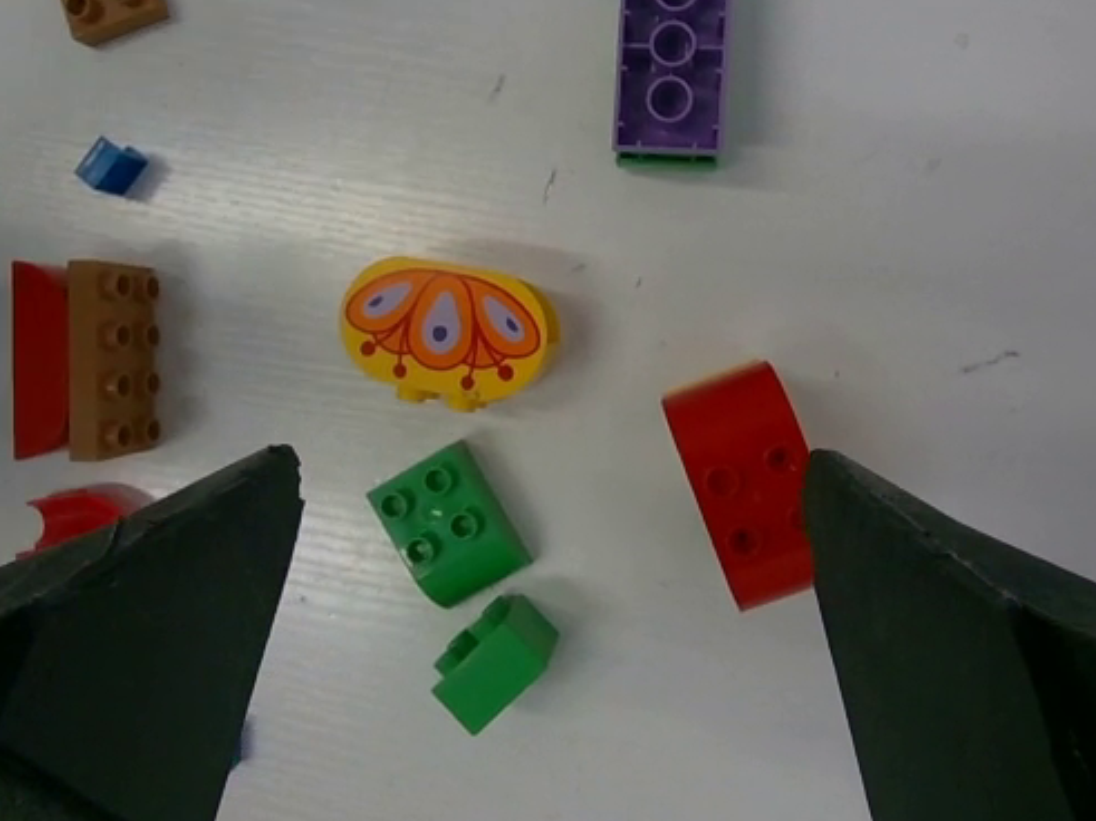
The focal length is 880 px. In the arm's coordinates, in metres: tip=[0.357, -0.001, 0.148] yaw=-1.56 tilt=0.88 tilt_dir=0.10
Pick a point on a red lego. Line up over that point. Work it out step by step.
Red lego: at (735, 431)
Going straight down, the gripper lands at: (611, 414)
Error right in the image ~ 0.037 m
Error up in the image ~ 0.000 m
Image right, in the arm's axes = (cos(yaw), sin(yaw)) = (cos(-1.56), sin(-1.56)) = (0.011, -1.000)
Image up, in the arm's axes = (-sin(yaw), cos(yaw)) = (1.000, 0.011)
Move = error right * image right + error up * image up = 0.037 * (0.011, -1.000) + 0.000 * (1.000, 0.011) = (0.000, -0.037) m
Target = tip + move = (0.357, -0.001) + (0.000, -0.037) = (0.357, -0.038) m
Length of the move = sqrt(0.000**2 + (-0.037)**2) = 0.037 m
Lined up before the move (within 0.02 m)? 0.037 >= 0.02, so no
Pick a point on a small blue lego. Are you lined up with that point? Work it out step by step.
Small blue lego: at (110, 168)
Going straight down, the gripper lands at: (611, 414)
Error right in the image ~ -0.163 m
Error up in the image ~ 0.081 m
Image right, in the arm's axes = (cos(yaw), sin(yaw)) = (cos(-1.56), sin(-1.56)) = (0.011, -1.000)
Image up, in the arm's axes = (-sin(yaw), cos(yaw)) = (1.000, 0.011)
Move = error right * image right + error up * image up = -0.163 * (0.011, -1.000) + 0.081 * (1.000, 0.011) = (0.079, 0.164) m
Target = tip + move = (0.357, -0.001) + (0.079, 0.164) = (0.436, 0.163) m
Length of the move = sqrt(0.079**2 + 0.164**2) = 0.182 m
Lined up (within 0.02 m)? 0.182 >= 0.02, so no
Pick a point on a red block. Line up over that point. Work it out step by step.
Red block: at (36, 286)
Going straight down, the gripper lands at: (611, 414)
Error right in the image ~ -0.178 m
Error up in the image ~ 0.040 m
Image right, in the arm's axes = (cos(yaw), sin(yaw)) = (cos(-1.56), sin(-1.56)) = (0.011, -1.000)
Image up, in the arm's axes = (-sin(yaw), cos(yaw)) = (1.000, 0.011)
Move = error right * image right + error up * image up = -0.178 * (0.011, -1.000) + 0.040 * (1.000, 0.011) = (0.038, 0.178) m
Target = tip + move = (0.357, -0.001) + (0.038, 0.178) = (0.395, 0.177) m
Length of the move = sqrt(0.038**2 + 0.178**2) = 0.182 m
Lined up before the move (within 0.02 m)? 0.182 >= 0.02, so no
